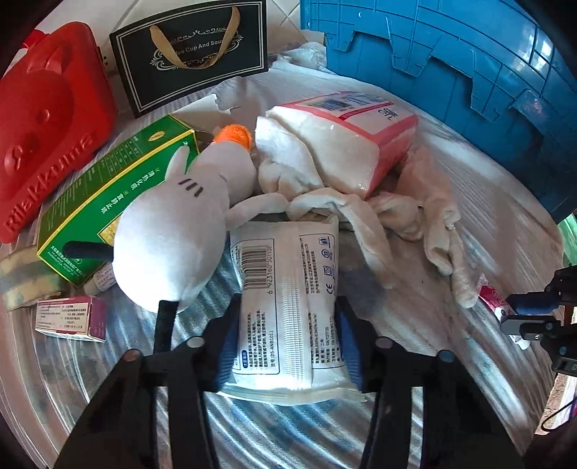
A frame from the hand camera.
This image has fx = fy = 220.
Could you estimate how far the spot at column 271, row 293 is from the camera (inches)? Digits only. 4.2
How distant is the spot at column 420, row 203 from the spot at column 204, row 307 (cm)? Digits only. 16.0
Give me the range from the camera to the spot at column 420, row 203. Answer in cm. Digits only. 13.7
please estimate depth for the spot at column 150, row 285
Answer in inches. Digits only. 3.4
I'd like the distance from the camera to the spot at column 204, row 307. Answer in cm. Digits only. 12.2
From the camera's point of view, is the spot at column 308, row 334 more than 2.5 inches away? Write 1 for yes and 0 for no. 1
